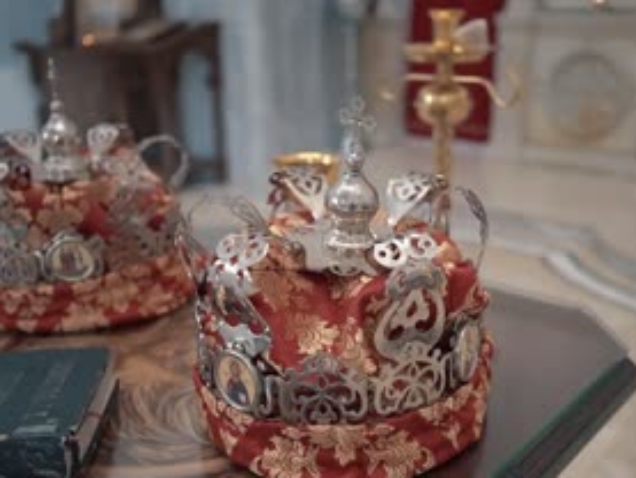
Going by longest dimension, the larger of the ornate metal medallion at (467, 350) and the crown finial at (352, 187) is the crown finial.
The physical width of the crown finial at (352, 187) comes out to 3.4 cm.
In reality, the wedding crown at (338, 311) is 22.7 cm wide.
